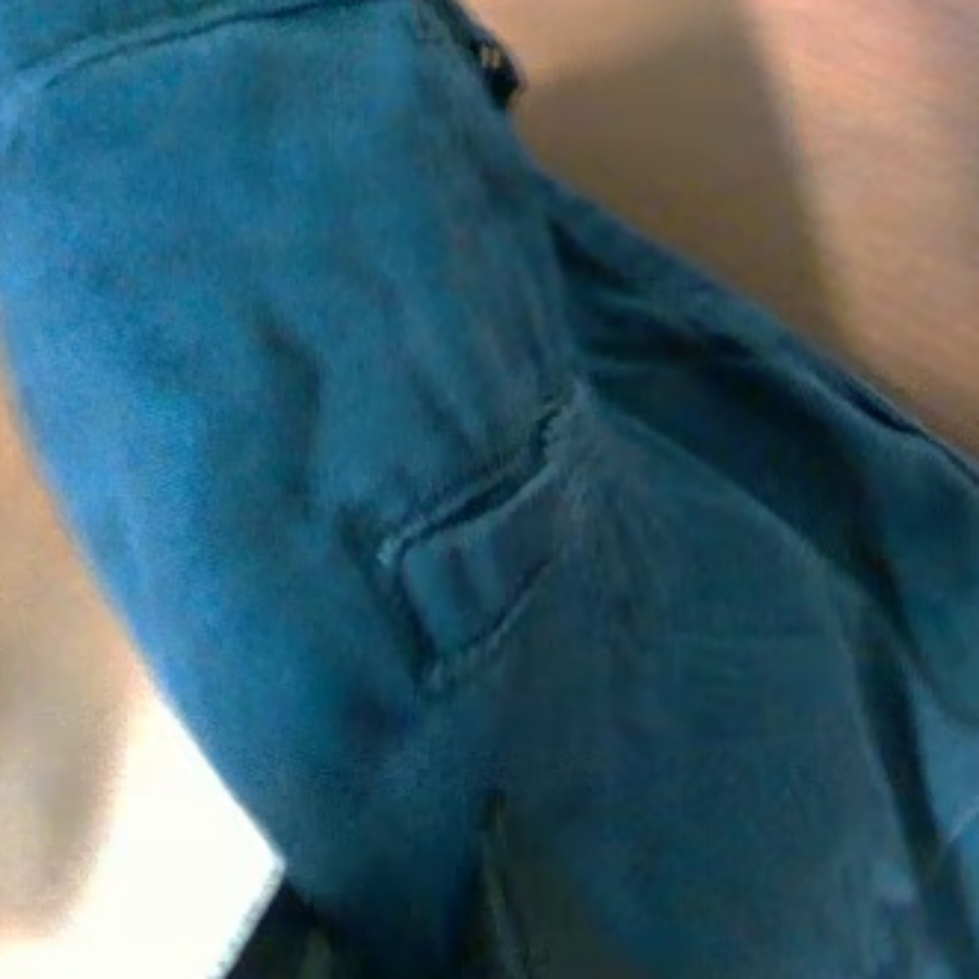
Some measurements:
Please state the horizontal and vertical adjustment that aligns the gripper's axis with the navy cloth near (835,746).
right 119 millimetres / down 96 millimetres
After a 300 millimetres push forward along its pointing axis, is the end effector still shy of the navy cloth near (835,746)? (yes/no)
no
